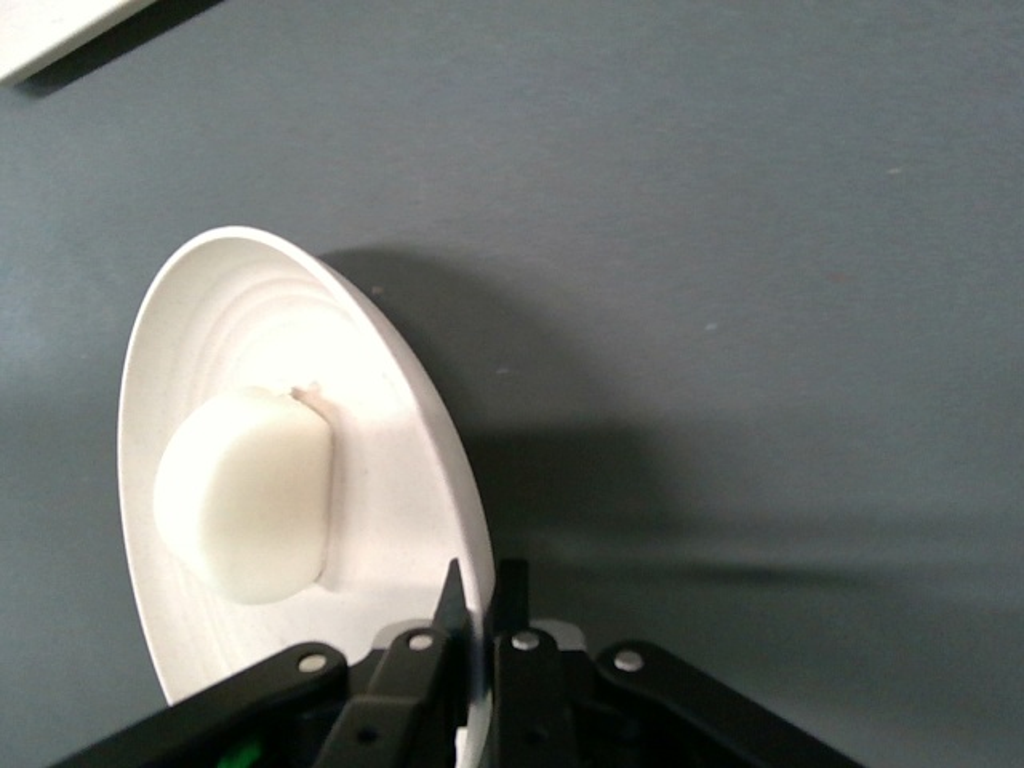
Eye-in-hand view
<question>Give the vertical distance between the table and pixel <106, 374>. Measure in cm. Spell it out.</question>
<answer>zero centimetres</answer>
